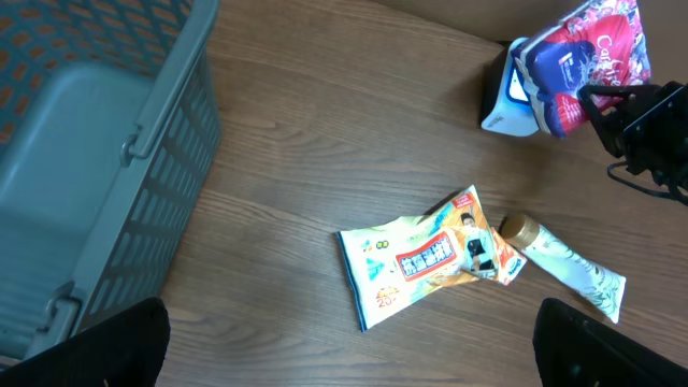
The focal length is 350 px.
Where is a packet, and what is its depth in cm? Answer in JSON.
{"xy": [419, 254], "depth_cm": 47.1}
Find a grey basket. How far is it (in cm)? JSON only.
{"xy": [111, 118], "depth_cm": 47.4}
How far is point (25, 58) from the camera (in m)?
0.41
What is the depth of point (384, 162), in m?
0.53
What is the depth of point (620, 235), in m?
0.57
